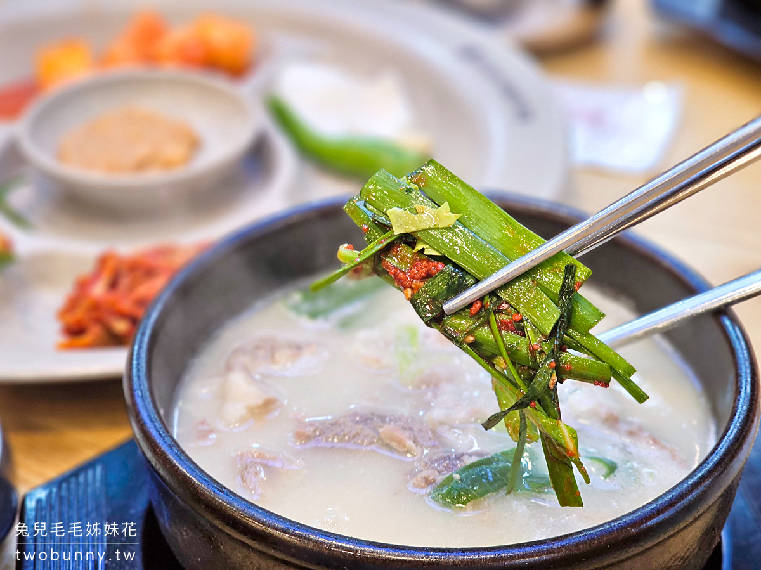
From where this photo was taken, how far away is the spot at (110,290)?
Approx. 32.2 centimetres.
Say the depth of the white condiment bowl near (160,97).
Approx. 45.7 centimetres.
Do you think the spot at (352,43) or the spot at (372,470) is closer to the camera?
The spot at (372,470).
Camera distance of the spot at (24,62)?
Approx. 50.2 centimetres.
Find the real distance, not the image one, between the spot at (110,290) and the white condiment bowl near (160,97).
Approx. 15.6 centimetres.
